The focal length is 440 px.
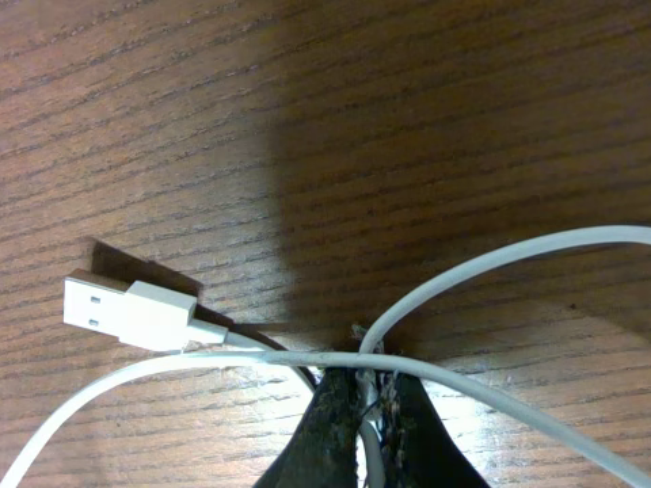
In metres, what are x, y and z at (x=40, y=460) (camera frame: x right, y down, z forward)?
(-0.080, 0.061, 0.130)

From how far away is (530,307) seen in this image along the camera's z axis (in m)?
0.086

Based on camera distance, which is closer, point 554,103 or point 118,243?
point 554,103

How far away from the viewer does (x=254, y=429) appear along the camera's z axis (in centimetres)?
11.1

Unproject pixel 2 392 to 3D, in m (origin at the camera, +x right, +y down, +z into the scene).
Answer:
(-0.085, 0.039, 0.123)

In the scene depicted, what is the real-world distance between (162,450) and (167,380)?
0.078 ft

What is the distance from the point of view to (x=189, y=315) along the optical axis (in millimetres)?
97

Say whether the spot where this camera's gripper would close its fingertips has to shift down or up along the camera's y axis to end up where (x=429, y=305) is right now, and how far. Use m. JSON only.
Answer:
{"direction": "up", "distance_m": 0.022}

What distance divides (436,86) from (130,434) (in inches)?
4.48

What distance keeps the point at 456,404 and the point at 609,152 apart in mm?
61

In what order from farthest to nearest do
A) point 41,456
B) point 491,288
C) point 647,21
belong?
1. point 41,456
2. point 491,288
3. point 647,21

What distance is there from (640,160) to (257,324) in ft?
0.270

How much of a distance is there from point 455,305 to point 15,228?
3.84 inches

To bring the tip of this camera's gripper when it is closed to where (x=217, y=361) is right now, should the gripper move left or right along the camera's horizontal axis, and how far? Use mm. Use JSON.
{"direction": "left", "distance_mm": 32}

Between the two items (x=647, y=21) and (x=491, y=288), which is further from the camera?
(x=491, y=288)

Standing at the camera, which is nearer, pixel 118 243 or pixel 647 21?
pixel 647 21

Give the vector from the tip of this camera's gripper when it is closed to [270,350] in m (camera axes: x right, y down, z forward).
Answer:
(-0.020, -0.011, 0.005)

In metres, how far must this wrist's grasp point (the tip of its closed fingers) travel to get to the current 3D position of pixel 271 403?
0.024

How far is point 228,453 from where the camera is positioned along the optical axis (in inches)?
4.55

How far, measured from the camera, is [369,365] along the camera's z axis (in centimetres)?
8.9

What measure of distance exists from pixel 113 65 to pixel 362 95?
0.047m

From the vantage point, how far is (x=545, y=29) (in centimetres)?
6.8

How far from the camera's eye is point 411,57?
0.243 feet

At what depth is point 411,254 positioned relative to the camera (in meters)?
0.087

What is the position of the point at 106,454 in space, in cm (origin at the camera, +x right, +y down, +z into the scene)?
(-5.9, 5.7, 12.4)

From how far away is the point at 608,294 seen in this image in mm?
82

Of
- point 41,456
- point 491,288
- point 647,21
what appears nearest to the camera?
point 647,21
